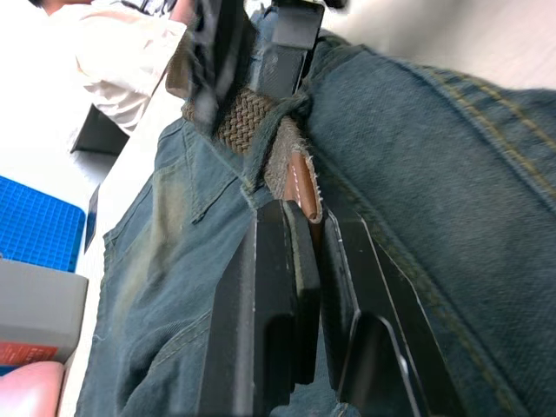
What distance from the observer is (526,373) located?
77mm

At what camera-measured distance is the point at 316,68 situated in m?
0.163

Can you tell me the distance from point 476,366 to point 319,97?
11.8cm

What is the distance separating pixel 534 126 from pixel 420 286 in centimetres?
5.7

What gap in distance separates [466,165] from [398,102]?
0.118 ft

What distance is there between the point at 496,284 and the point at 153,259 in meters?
0.256

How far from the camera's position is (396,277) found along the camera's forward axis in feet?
0.209

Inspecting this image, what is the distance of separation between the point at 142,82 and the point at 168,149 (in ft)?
1.935

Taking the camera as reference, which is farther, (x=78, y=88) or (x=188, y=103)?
(x=78, y=88)

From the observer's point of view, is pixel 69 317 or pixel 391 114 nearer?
pixel 391 114

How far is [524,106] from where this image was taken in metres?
0.102

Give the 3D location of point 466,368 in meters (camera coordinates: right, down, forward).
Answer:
(0.048, 0.041, 0.084)

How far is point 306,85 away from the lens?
0.163 m

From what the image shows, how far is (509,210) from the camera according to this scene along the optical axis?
0.294ft

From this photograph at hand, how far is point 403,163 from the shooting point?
4.51 inches

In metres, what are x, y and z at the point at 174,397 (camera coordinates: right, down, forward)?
(-0.057, 0.105, 0.184)

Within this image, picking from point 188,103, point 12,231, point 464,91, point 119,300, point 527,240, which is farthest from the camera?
point 12,231

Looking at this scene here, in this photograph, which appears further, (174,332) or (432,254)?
(174,332)

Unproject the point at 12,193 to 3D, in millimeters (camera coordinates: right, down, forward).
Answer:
(-478, -23, 602)

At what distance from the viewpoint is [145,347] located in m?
0.222

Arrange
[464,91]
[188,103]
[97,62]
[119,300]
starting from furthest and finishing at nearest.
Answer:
[97,62], [119,300], [188,103], [464,91]

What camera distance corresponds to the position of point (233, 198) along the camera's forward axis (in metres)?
0.231

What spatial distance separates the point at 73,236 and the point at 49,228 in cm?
4.1
